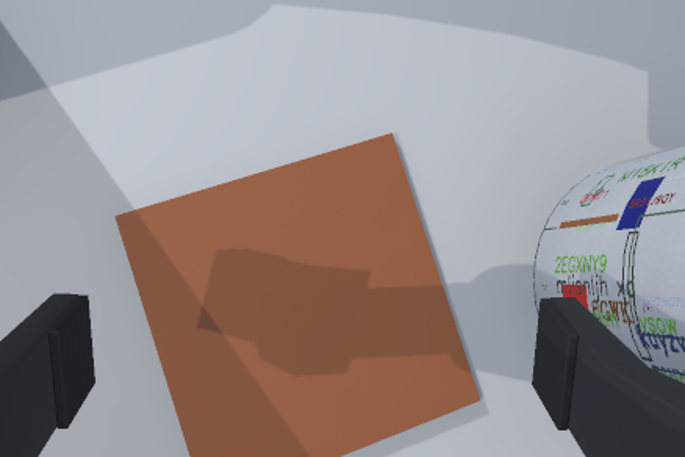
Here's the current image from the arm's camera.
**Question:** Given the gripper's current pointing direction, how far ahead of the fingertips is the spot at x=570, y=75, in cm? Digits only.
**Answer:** 8.7

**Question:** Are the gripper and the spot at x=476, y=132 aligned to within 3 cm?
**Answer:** No

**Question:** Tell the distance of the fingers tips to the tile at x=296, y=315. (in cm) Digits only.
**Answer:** 4.8

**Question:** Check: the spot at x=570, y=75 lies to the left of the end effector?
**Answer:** No

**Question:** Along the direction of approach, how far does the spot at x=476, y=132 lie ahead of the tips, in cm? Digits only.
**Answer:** 7.6

